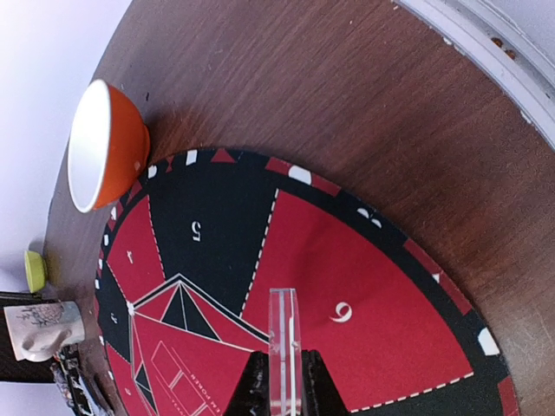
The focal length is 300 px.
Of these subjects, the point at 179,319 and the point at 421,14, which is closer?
the point at 421,14

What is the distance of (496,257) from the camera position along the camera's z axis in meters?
0.104

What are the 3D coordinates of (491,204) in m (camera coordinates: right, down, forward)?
(0.091, 0.000, 0.105)

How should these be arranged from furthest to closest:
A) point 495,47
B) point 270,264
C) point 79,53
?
point 79,53 > point 270,264 > point 495,47

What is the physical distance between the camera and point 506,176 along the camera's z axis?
0.332ft

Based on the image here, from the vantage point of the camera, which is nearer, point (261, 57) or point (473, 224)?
point (473, 224)

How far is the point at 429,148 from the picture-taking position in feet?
0.396

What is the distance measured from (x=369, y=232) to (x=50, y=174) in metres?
0.606

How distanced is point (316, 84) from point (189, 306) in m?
0.181

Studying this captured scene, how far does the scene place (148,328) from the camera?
25.3cm

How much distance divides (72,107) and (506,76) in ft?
1.798

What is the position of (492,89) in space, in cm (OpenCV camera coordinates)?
(9.5, -5.2, 10.2)

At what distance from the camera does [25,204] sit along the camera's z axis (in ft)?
1.549

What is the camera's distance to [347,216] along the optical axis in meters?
0.141

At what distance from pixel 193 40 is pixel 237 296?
0.678 feet

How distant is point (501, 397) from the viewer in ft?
0.305

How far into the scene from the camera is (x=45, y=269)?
0.570 meters
